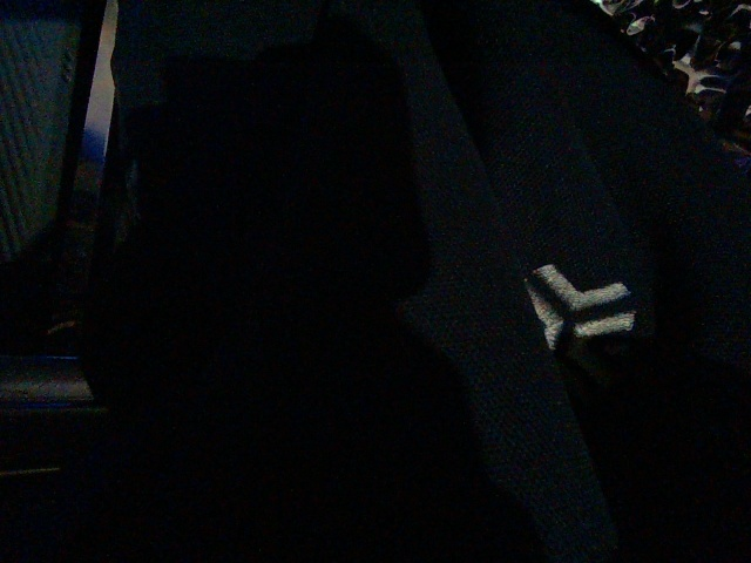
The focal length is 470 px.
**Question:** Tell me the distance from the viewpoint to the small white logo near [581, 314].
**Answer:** 8.7 centimeters.

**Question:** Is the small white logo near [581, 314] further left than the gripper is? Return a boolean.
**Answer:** False

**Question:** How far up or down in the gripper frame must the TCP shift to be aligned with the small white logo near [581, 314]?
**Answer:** 1.9 centimeters up.

